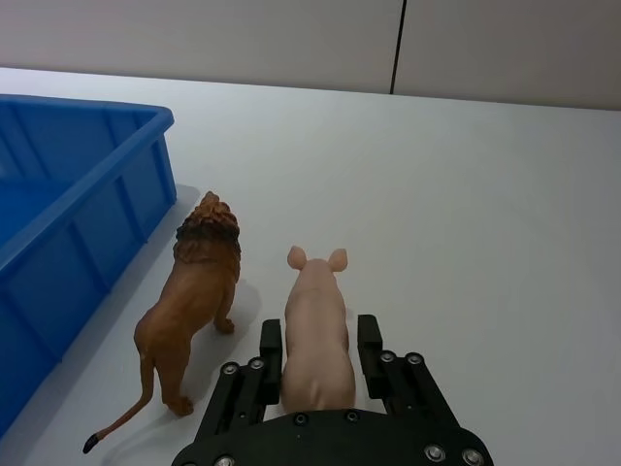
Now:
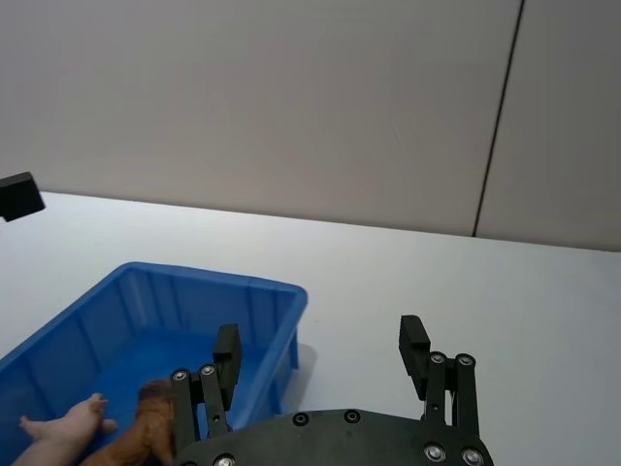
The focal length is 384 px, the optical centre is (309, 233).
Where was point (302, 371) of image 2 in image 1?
[180, 208]
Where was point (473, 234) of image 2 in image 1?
[391, 92]
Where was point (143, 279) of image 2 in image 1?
out of view
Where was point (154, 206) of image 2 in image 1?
[33, 73]
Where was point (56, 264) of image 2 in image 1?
out of view
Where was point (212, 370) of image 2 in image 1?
on the gripper
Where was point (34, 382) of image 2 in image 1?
out of view
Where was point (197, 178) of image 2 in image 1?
[79, 36]
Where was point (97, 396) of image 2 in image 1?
out of view
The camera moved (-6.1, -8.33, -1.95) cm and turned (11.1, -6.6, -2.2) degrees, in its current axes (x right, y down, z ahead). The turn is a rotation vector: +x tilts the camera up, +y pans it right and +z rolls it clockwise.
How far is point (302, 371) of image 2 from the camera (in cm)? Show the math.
Same point in image 1: (180, 208)
Lens distortion: small
Corrected for the turn = (180, 208) rotated by (-11.1, 6.6, 2.2) degrees = (227, 278)
Disparity in y = 278 - 371 = -93 px
Pixels from centre = 278 - 233 = 45 px
Depth = (focal length · move down - pixels from centre · move ahead) / disparity = (384 · (-8.33) - 45 · (-1.95)) / (-93) = (-3198.72 - (-87.75)) / (-93) = -3110.97 / (-93) = 33.5 cm
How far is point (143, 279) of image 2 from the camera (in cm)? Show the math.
Same point in image 1: out of view, so can't triangulate
Depth ≈ 34.9 cm
